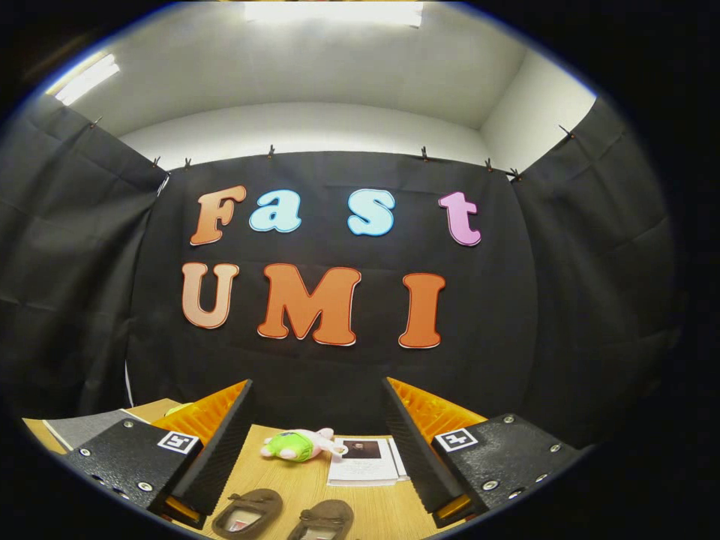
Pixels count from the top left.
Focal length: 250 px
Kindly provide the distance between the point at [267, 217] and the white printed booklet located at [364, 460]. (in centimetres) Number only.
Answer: 109.7
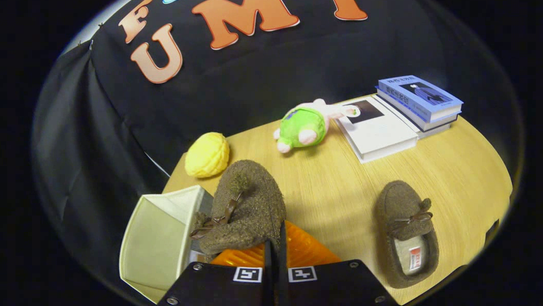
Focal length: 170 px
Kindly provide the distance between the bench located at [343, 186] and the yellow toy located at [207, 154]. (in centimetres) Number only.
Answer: 37.5
